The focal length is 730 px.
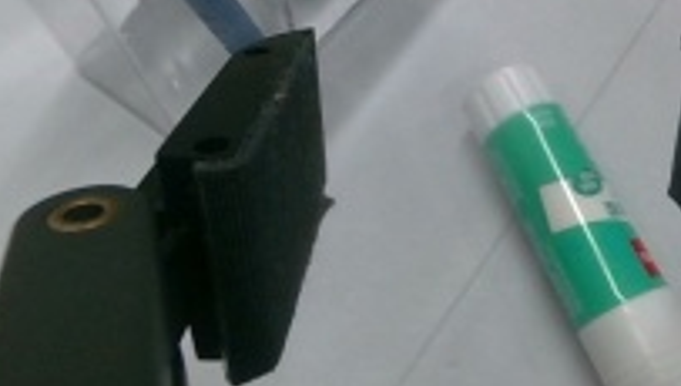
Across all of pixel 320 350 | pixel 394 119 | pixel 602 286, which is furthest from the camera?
pixel 394 119

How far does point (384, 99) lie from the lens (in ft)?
0.727

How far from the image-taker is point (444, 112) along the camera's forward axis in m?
0.217

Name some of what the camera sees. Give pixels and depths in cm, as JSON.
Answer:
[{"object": "glue stick", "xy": [571, 236], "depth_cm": 17.4}]

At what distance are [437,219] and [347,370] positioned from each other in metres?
0.047

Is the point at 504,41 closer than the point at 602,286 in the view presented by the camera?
No

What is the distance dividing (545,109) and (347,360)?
83 millimetres

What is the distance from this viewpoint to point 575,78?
0.217 metres

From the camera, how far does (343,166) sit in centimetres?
21.3

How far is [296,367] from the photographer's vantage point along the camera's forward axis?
7.54 inches

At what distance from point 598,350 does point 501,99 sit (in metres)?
0.069

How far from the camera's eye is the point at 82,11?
170mm

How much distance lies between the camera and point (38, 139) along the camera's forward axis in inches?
8.98

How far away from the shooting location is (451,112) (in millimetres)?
217

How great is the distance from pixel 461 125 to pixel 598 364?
0.265 ft

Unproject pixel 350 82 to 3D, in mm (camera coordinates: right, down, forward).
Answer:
(4, -34, 225)

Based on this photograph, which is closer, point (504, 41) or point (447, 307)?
point (447, 307)

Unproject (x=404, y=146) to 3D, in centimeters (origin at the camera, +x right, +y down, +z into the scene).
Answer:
(1.9, -1.4, 21.4)
